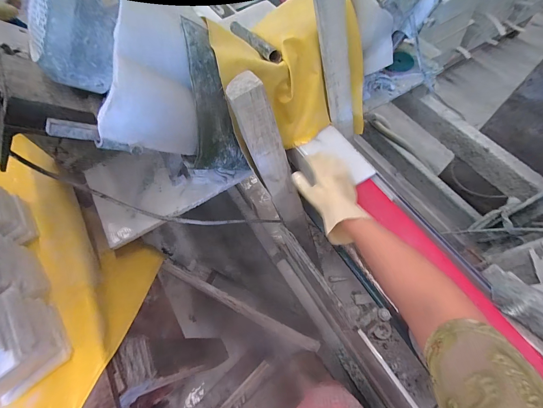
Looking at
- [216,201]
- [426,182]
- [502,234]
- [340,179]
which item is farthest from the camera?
[216,201]

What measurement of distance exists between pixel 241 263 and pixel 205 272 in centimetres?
19.3

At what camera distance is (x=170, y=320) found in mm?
914

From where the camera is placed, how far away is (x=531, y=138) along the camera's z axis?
39.30 inches

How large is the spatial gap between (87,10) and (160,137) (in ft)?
0.58

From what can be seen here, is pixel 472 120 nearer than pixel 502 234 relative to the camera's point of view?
No

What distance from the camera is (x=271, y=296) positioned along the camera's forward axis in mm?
1264

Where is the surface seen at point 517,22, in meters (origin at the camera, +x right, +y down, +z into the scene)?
(1.542, -1.135, 1.690)

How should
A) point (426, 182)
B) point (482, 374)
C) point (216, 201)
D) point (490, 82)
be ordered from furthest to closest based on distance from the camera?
point (490, 82) > point (216, 201) > point (426, 182) > point (482, 374)

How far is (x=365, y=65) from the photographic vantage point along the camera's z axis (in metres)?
0.61

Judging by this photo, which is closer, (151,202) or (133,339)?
(133,339)

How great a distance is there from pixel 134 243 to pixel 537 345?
2.855 feet

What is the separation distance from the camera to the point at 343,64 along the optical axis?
0.56 meters

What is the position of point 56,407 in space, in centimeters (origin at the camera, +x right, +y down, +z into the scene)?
(-32.9, 31.2, 41.3)

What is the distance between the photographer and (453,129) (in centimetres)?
99.1

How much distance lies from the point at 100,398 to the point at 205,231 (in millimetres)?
956

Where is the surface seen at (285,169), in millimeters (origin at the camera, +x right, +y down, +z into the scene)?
(32, -79, 614)

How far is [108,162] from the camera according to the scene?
72.5 centimetres

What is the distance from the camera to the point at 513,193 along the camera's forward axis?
921 mm

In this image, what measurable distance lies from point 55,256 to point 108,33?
1.411 feet

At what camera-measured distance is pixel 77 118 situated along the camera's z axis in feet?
1.39

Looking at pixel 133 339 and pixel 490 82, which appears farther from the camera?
pixel 490 82

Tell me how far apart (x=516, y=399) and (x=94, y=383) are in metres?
0.52
